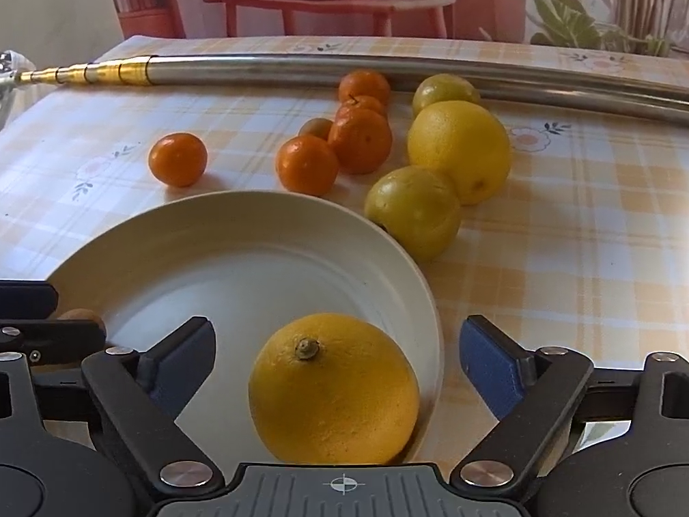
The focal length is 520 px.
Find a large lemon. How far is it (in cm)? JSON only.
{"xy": [332, 391], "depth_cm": 12.2}
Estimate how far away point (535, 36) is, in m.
0.724
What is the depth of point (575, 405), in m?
0.075
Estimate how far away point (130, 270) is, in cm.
25.7
